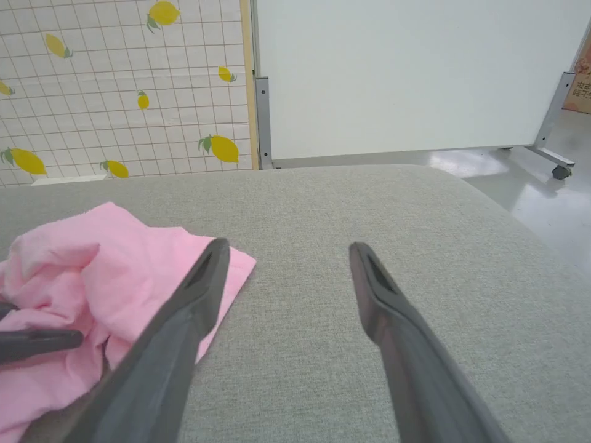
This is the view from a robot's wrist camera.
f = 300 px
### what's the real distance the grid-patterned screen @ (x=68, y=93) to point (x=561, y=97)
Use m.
1.639 metres

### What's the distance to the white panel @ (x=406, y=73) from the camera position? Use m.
1.045 metres

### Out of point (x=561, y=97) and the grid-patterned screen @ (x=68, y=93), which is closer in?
the grid-patterned screen @ (x=68, y=93)

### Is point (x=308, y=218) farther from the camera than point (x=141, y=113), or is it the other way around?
point (x=141, y=113)

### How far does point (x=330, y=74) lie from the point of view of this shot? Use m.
1.009 metres

